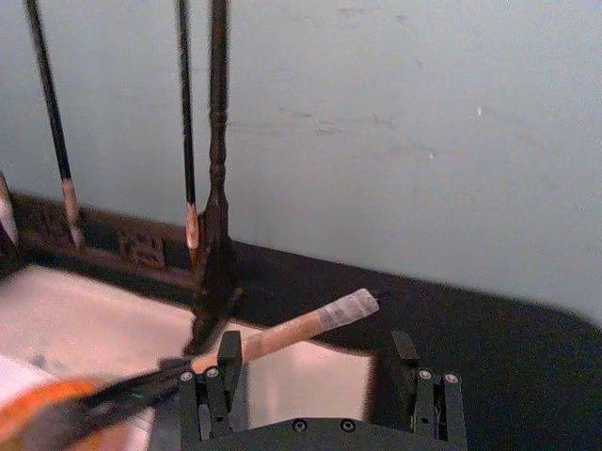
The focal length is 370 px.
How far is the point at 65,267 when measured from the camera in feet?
1.399

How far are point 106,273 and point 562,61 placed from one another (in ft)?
1.670

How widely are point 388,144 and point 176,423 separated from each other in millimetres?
331

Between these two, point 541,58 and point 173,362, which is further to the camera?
point 541,58

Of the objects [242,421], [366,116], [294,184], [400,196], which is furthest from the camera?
[294,184]

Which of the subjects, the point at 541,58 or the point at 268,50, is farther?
the point at 268,50

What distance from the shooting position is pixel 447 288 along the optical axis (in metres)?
0.441

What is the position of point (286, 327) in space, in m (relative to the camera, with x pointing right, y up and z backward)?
(-0.007, -0.058, -0.213)

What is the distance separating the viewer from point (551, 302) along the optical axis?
431mm

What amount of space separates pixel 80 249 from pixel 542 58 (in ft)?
1.518

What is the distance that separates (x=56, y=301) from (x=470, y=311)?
438 millimetres

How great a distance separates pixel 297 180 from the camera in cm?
45.8

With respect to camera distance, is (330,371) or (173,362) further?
(330,371)

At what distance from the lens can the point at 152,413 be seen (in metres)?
0.221

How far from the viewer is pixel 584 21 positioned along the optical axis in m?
0.317

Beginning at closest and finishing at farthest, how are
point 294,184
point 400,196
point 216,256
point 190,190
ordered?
point 190,190
point 216,256
point 400,196
point 294,184

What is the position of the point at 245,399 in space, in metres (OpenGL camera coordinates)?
(-0.034, -0.111, -0.234)

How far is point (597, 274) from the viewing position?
404 mm

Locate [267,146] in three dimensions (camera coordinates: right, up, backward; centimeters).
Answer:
(-3.8, 9.7, -45.1)

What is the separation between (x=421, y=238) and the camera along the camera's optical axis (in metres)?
0.444

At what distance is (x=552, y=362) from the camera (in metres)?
0.345

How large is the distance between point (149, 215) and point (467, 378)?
1.509 ft

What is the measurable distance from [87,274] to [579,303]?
564 mm
